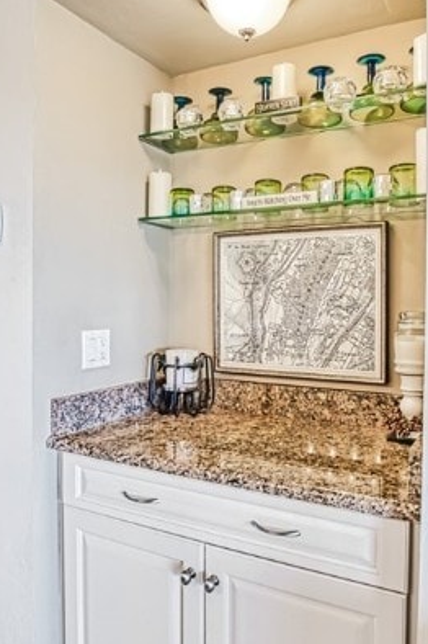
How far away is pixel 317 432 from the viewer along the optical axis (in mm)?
1666

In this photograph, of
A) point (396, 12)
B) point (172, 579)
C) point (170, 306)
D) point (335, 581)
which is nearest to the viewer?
point (335, 581)

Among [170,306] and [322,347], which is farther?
[170,306]

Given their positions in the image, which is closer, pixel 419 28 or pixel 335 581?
pixel 335 581

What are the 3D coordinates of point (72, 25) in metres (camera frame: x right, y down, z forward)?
(-0.42, -0.88, 1.71)

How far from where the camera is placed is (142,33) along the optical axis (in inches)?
72.0

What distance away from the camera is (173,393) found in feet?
6.26

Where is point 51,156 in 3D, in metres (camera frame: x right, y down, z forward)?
(-0.46, -0.47, 1.62)

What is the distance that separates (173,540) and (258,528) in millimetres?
261

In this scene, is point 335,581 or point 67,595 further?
point 67,595

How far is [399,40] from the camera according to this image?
1.71 m

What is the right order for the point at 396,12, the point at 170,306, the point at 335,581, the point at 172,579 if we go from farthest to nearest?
the point at 170,306 > the point at 396,12 > the point at 172,579 > the point at 335,581

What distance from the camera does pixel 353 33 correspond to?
1.79 m

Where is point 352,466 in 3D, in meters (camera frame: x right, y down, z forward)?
(0.33, 0.35, 1.27)

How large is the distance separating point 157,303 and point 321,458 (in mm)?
946

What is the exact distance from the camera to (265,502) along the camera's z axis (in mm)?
1230

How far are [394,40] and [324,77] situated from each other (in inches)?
10.4

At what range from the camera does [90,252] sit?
176 centimetres

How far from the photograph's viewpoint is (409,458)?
1333mm

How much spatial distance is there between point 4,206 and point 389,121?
117cm

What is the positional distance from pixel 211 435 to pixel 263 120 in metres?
0.99

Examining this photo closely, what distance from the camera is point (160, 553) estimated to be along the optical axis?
1.40 metres

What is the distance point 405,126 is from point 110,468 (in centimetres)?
134
